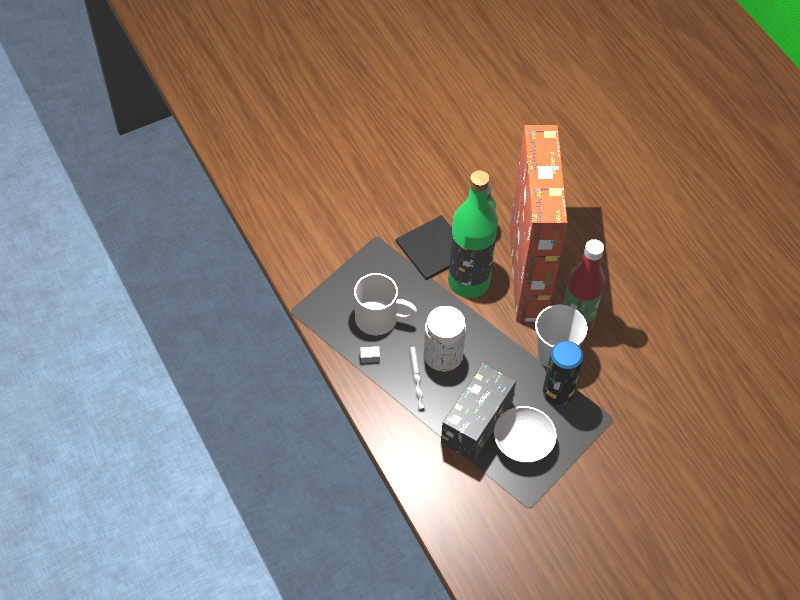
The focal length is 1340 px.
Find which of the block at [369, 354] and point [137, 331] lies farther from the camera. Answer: point [137, 331]
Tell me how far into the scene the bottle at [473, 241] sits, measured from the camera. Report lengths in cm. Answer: 224
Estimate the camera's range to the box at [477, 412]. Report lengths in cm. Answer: 218
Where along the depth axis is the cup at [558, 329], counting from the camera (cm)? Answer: 232
